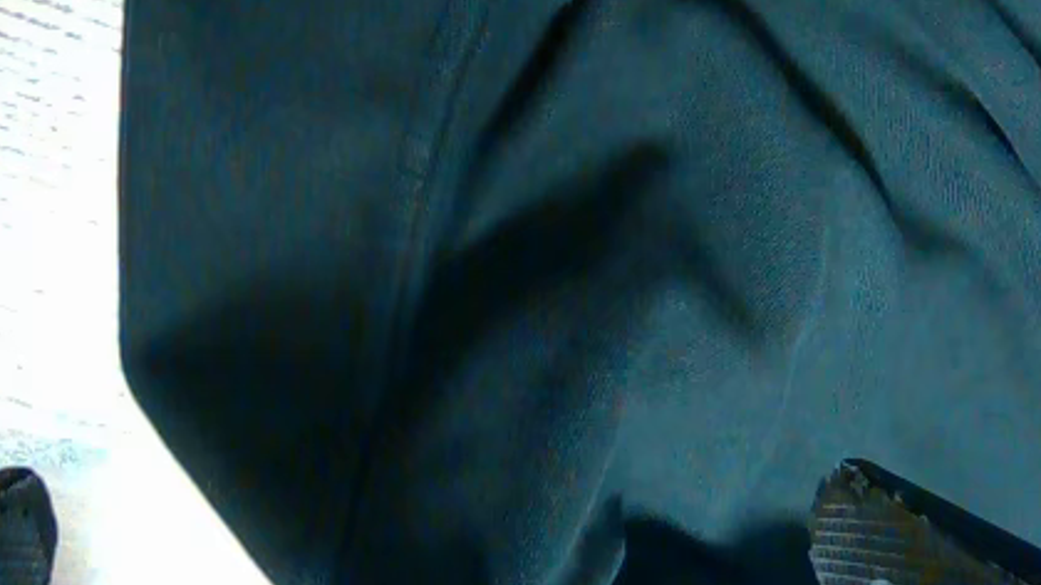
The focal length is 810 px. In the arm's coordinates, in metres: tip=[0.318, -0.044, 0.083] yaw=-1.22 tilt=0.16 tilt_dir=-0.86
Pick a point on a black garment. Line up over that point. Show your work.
Black garment: pixel (672, 142)
Spot straight below the gripper: (369, 212)
Offset right in the image ≈ 0.070 m
Offset up in the image ≈ 0.014 m
Image right, in the arm's axes = (cos(yaw), sin(yaw)) = (cos(-1.22), sin(-1.22)) = (0.344, -0.939)
Image up, in the arm's axes = (-sin(yaw), cos(yaw)) = (0.939, 0.344)
Move = offset right * image right + offset up * image up = 0.070 * (0.344, -0.939) + 0.014 * (0.939, 0.344) = (0.037, -0.061) m
Goal = tip + move = (0.318, -0.044) + (0.037, -0.061) = (0.355, -0.105) m
Length of the move = sqrt(0.037^2 + (-0.061)^2) = 0.071 m
Lined up to begin with (within 0.02 m)? 0.071 >= 0.02, so no
